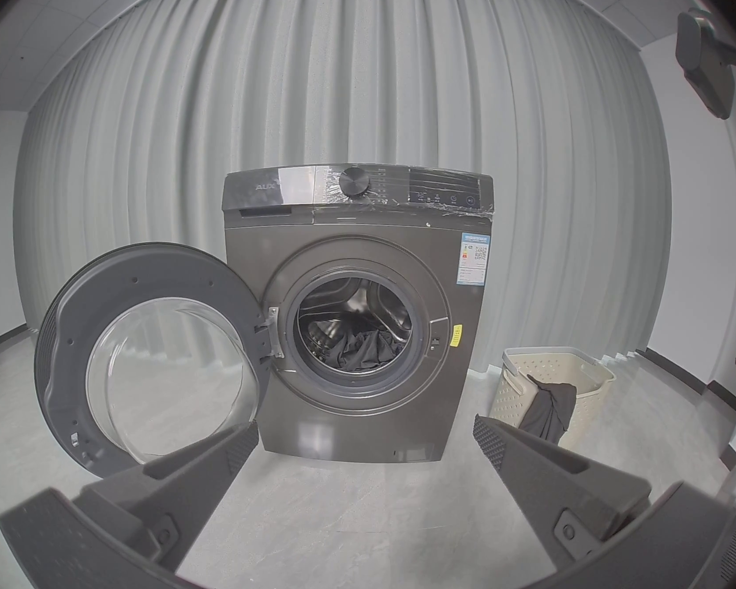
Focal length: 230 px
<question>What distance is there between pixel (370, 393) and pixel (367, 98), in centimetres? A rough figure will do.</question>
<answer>113 cm</answer>
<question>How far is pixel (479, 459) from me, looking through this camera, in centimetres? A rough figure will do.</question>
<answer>63 cm</answer>
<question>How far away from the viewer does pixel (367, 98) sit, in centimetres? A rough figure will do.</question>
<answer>82 cm</answer>
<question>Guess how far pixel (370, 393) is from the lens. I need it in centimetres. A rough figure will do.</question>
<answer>56 cm</answer>
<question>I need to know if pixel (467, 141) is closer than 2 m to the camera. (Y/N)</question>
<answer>Y</answer>
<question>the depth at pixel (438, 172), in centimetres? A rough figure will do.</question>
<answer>43 cm</answer>
